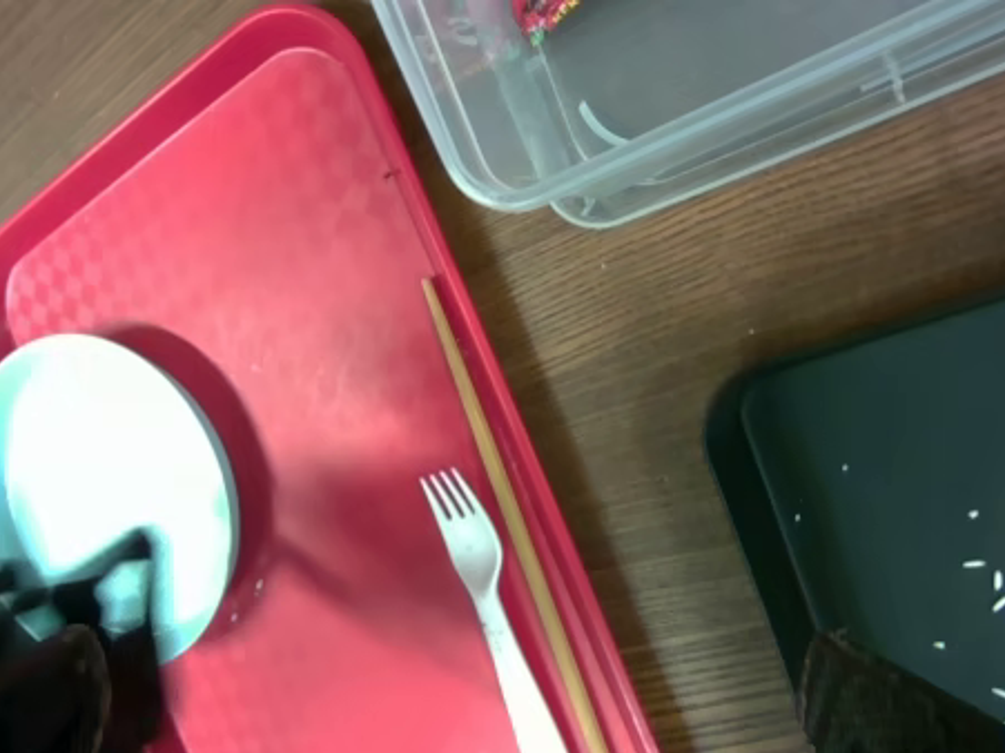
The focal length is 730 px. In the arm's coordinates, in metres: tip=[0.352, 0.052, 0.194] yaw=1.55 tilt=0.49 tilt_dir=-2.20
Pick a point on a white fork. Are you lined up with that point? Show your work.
White fork: pixel (471, 538)
Where the gripper would land: (667, 413)
Offset right in the picture: about -0.079 m
Offset up in the picture: about -0.061 m
Picture right, in the arm's axes = (cos(yaw), sin(yaw)) = (cos(1.55), sin(1.55)) = (0.021, 1.000)
Picture up, in the arm's axes = (-sin(yaw), cos(yaw)) = (-1.000, 0.021)
Move = offset right * picture right + offset up * picture up = -0.079 * (0.021, 1.000) + (-0.061) * (-1.000, 0.021) = (0.059, -0.080) m
Goal = tip + move = (0.352, 0.052) + (0.059, -0.080) = (0.411, -0.028) m
Length of the move = sqrt(0.059^2 + (-0.080)^2) = 0.099 m
Lined up (within 0.02 m)? 0.099 >= 0.02, so no
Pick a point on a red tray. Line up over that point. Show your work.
Red tray: pixel (228, 243)
Where the gripper would land: (667, 413)
Offset right in the picture: about -0.209 m
Offset up in the picture: about 0.068 m
Picture right, in the arm's axes = (cos(yaw), sin(yaw)) = (cos(1.55), sin(1.55)) = (0.021, 1.000)
Picture up, in the arm's axes = (-sin(yaw), cos(yaw)) = (-1.000, 0.021)
Move = offset right * picture right + offset up * picture up = -0.209 * (0.021, 1.000) + 0.068 * (-1.000, 0.021) = (-0.072, -0.208) m
Goal = tip + move = (0.352, 0.052) + (-0.072, -0.208) = (0.280, -0.156) m
Length of the move = sqrt((-0.072)^2 + (-0.208)^2) = 0.220 m
Already lined up (within 0.02 m)? 0.220 >= 0.02, so no
